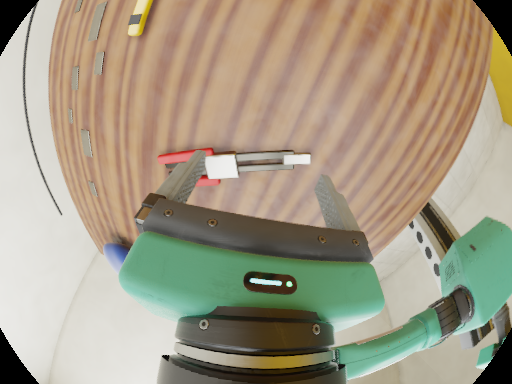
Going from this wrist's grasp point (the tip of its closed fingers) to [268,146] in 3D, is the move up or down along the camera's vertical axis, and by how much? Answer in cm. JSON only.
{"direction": "up", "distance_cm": 5.8}

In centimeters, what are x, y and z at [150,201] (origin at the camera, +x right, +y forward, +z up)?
(-5.9, 8.5, -0.5)

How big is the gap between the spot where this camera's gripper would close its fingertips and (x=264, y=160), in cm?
15.0

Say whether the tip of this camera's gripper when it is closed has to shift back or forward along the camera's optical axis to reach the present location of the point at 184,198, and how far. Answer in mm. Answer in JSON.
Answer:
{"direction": "back", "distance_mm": 47}

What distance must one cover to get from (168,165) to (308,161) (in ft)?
0.87

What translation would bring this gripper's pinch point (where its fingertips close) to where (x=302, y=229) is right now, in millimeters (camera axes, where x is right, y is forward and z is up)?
(15, -85, -38)

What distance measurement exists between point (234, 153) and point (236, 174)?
0.04 m

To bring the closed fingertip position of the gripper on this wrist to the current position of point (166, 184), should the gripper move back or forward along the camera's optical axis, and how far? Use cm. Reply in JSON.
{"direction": "back", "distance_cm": 5.9}

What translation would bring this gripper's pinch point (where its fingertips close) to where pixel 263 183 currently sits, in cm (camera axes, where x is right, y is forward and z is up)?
(0.8, 17.5, -0.4)

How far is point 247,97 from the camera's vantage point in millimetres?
243

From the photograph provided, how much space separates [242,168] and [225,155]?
4.1cm

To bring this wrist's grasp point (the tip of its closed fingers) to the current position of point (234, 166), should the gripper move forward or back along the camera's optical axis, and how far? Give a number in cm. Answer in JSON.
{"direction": "forward", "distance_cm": 13.5}

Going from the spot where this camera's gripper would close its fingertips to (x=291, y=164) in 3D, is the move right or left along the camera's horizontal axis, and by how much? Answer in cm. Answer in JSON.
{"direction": "right", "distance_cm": 5.6}

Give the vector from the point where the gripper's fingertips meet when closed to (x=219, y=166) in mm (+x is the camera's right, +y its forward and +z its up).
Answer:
(-71, 136, 25)

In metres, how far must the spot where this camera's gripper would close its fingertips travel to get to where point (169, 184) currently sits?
0.09

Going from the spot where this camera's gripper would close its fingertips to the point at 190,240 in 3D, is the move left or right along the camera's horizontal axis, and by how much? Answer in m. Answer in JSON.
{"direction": "left", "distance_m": 0.033}

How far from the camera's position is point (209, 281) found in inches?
1.99

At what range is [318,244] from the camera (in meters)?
0.07

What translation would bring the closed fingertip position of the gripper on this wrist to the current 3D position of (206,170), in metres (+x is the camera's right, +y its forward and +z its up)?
(-0.097, 0.143, 0.019)

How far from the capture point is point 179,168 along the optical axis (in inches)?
4.79
